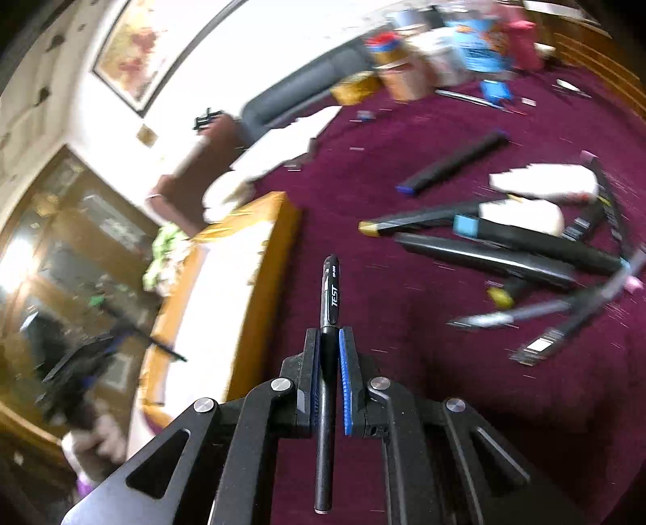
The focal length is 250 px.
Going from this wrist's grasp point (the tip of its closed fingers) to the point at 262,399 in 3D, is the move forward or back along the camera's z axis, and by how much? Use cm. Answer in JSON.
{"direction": "back", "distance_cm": 6.0}

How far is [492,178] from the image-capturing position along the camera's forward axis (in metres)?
0.194

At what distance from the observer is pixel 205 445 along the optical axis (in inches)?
1.93

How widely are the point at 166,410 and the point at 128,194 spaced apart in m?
3.445

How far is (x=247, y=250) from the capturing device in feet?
1.197

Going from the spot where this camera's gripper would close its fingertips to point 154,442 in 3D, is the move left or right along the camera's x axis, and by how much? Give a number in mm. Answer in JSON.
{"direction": "left", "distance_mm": 49}

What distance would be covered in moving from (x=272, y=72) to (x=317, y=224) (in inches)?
68.18

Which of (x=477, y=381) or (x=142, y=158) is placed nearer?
(x=477, y=381)

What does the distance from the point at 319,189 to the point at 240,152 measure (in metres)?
1.628

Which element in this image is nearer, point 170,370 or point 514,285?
point 514,285

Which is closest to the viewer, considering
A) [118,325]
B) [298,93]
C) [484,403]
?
[484,403]

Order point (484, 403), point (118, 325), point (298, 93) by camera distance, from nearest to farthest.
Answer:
point (484, 403) < point (118, 325) < point (298, 93)

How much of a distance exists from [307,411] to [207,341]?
0.970 ft

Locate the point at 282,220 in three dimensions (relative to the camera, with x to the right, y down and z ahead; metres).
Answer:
(-0.051, -0.064, 0.297)

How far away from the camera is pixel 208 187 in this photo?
55.07 inches

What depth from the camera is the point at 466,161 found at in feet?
0.702

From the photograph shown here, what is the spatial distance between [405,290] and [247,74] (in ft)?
6.414

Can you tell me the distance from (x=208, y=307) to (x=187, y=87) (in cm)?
209.0

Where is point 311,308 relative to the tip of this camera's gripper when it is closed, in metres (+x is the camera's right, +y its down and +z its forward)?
(-0.014, -0.002, 0.112)

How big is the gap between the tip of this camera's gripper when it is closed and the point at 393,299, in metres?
0.089

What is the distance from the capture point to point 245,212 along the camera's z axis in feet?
1.201

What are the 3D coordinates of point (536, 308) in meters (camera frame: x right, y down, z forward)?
(0.144, 0.024, 0.122)

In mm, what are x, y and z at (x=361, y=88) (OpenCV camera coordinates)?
(85, -425, 452)

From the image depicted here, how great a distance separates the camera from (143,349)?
234.6 cm

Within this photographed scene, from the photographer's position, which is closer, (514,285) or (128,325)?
(514,285)

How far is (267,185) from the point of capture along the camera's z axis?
0.479 metres

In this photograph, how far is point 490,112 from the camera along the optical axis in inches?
9.25
